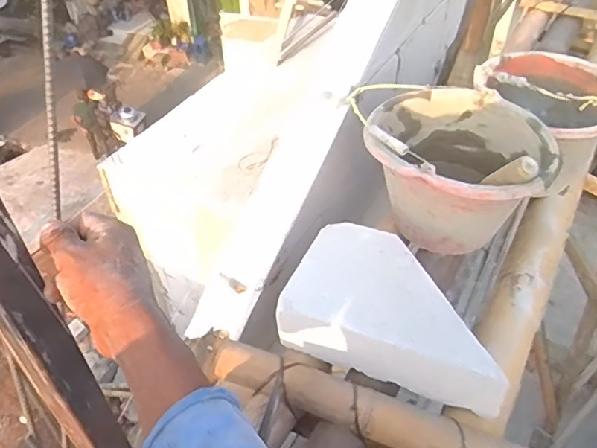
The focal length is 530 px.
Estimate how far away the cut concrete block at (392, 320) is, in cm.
77.6
